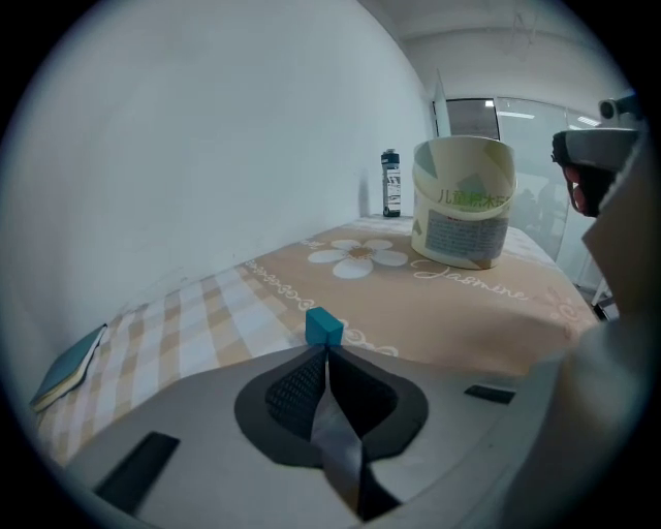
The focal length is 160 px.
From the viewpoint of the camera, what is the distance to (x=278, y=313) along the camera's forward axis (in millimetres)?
169

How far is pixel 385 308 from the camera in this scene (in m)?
0.16

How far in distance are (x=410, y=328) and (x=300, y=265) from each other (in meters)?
0.21

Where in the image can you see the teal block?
[323,325]

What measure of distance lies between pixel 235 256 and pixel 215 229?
0.07m

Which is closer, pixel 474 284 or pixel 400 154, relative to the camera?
pixel 474 284

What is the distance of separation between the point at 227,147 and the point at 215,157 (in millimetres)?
35

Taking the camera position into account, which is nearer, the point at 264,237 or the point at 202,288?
the point at 202,288

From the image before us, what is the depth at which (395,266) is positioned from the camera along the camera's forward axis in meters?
0.23

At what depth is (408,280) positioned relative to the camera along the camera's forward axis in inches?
7.66

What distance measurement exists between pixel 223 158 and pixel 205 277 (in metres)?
0.25

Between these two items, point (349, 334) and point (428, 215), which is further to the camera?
point (428, 215)

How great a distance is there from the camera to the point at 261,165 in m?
0.30

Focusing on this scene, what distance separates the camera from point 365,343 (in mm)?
122

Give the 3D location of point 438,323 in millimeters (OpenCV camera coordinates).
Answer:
(103, 57, 125)

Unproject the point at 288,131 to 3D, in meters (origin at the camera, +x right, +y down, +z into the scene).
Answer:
(-0.106, -0.339, 0.322)

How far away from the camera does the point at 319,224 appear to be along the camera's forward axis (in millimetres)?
472

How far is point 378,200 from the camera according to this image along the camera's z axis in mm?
710
